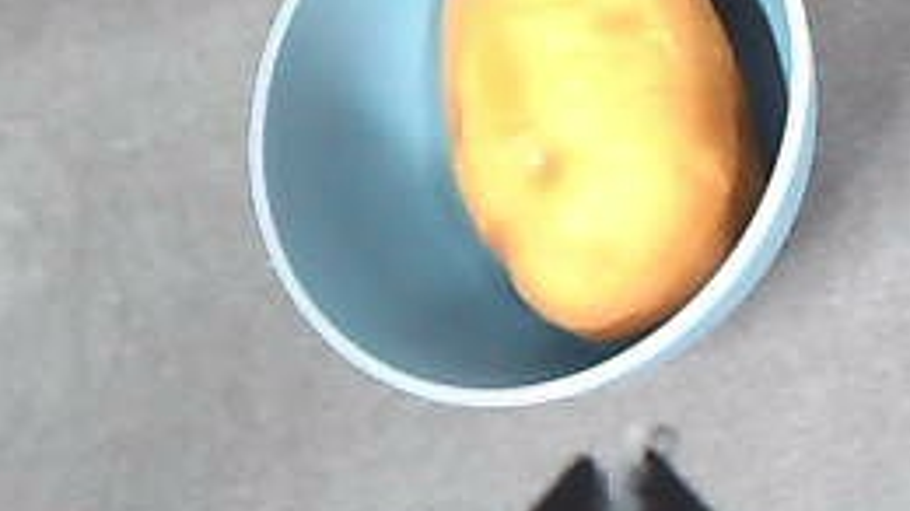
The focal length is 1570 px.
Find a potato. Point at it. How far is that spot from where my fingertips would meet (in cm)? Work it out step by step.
Where the fingertips would meet: pixel (628, 492), depth ≈ 13.4 cm
Potato: pixel (596, 106), depth ≈ 29.4 cm
Forward = object depth - fingertip depth = 29.4 - 13.4 = 16.0 cm
Right of the fingertips ≈ -0.6 cm
Down from the fingertips ≈ -4.1 cm
Distance = √(forward² + right² + down²) = √(16.0² + (-0.6)² + (-4.1)²) = 16.5 cm
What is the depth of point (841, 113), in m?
0.339
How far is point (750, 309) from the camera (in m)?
0.336
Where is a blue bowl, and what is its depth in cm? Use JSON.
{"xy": [379, 260], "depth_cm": 33.3}
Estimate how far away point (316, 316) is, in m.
0.308
